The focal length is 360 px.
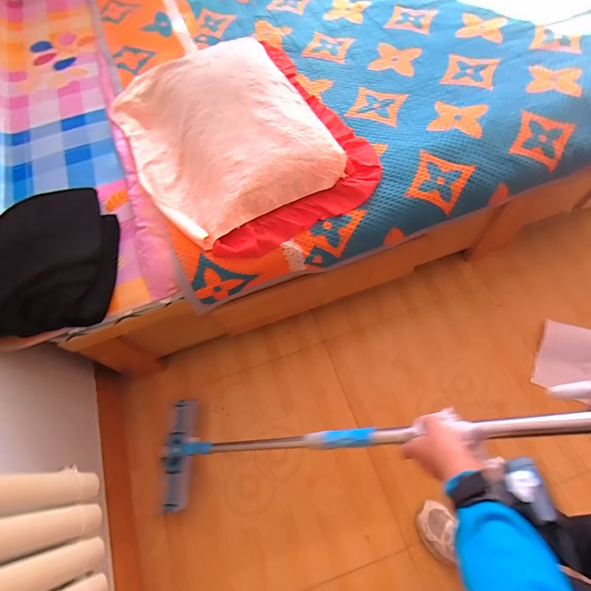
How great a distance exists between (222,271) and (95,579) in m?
0.62

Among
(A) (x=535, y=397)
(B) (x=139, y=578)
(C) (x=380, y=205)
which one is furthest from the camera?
(A) (x=535, y=397)

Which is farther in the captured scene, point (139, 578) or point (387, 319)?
point (387, 319)

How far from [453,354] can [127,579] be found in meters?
1.09

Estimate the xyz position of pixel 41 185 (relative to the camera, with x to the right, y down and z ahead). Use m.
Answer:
(-0.668, -0.290, 0.942)

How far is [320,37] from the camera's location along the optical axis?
3.546ft

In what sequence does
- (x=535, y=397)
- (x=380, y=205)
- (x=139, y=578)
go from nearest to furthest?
1. (x=380, y=205)
2. (x=139, y=578)
3. (x=535, y=397)

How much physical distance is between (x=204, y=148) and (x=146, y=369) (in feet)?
2.31

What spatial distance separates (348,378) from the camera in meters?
1.13

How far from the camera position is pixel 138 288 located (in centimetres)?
79.9

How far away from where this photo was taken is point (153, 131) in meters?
0.95

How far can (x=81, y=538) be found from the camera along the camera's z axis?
0.65 m

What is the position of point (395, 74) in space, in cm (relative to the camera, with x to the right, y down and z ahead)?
(27.8, -61.2, 99.3)

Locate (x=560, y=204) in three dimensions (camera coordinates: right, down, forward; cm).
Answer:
(87.3, -29.8, 118.0)

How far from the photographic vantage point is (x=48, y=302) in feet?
2.24

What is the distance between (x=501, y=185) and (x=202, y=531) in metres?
1.20

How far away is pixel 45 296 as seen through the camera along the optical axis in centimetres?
68.1

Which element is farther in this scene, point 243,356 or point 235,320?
point 243,356

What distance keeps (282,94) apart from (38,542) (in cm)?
99.5

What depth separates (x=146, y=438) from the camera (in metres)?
1.10

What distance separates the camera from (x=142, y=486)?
1.03 metres

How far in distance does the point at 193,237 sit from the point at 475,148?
2.276 feet

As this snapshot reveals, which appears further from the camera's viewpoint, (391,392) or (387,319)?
(387,319)
